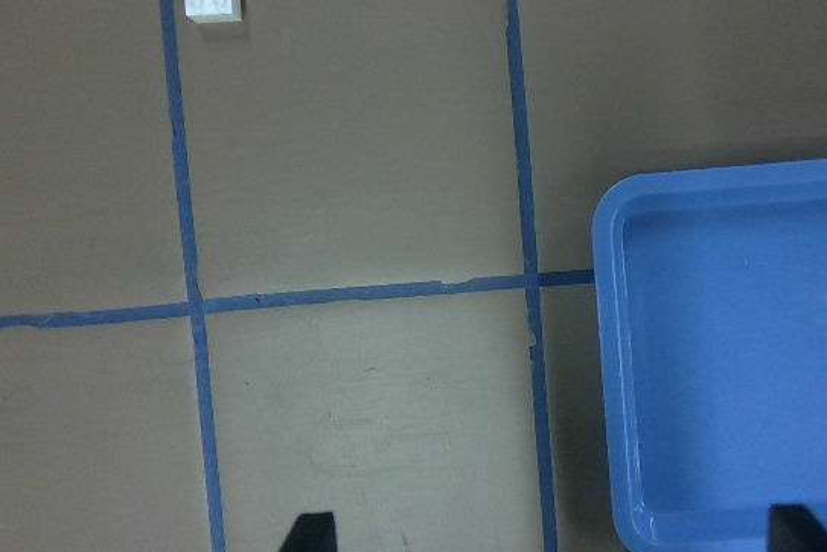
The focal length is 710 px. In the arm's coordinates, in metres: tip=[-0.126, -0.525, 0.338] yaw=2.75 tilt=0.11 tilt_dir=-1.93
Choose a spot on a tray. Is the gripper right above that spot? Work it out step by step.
Tray: pixel (786, 305)
Where the gripper would land: (515, 349)
Offset right in the picture ≈ 0.193 m
Offset up in the picture ≈ 0.029 m
Picture right, in the arm's axes = (cos(yaw), sin(yaw)) = (cos(2.75), sin(2.75)) = (-0.924, 0.382)
Picture up, in the arm's axes = (-sin(yaw), cos(yaw)) = (-0.382, -0.924)
Move = offset right × picture right + offset up × picture up = 0.193 × (-0.924, 0.382) + 0.029 × (-0.382, -0.924) = (-0.189, 0.047) m
Target = tip + move = (-0.126, -0.525) + (-0.189, 0.047) = (-0.315, -0.478) m
Length of the move = √((-0.189)² + 0.047²) = 0.195 m
Lined up (within 0.02 m)? 0.195 ≥ 0.02, so no
